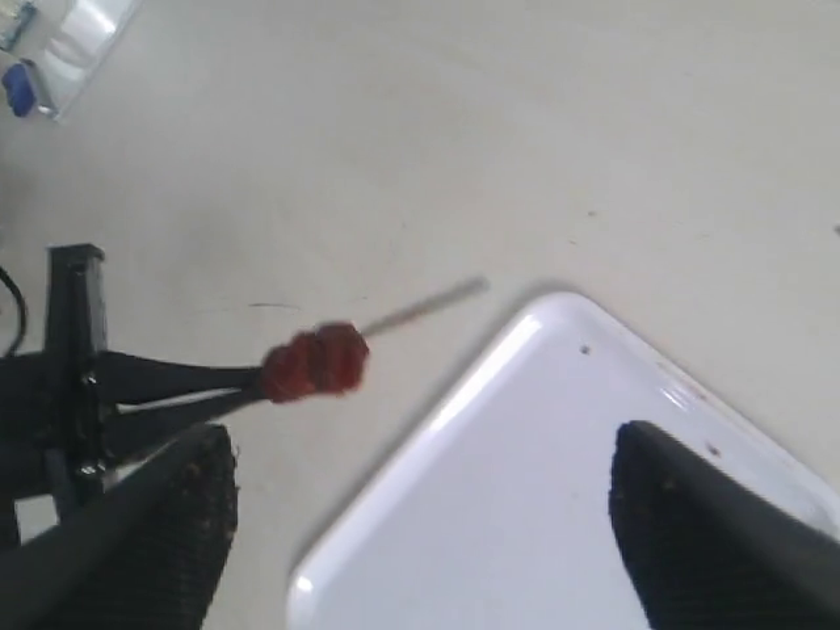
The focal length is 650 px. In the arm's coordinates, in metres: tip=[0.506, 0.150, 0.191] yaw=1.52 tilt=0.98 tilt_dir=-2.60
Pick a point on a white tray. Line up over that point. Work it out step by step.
White tray: pixel (479, 530)
Where the gripper would land: (735, 528)
Offset right in the picture: about -0.124 m
Offset up in the picture: about 0.001 m
Picture right, in the arm's axes = (cos(yaw), sin(yaw)) = (cos(1.52), sin(1.52)) = (0.051, 0.999)
Picture up, in the arm's axes = (-sin(yaw), cos(yaw)) = (-0.999, 0.051)
Move = offset right * picture right + offset up * picture up = -0.124 * (0.051, 0.999) + 0.001 * (-0.999, 0.051) = (-0.007, -0.124) m
Target = tip + move = (0.506, 0.150) + (-0.007, -0.124) = (0.499, 0.026) m
Length of the move = sqrt((-0.007)^2 + (-0.124)^2) = 0.124 m
Lined up already (within 0.02 m)? 0.124 >= 0.02, so no
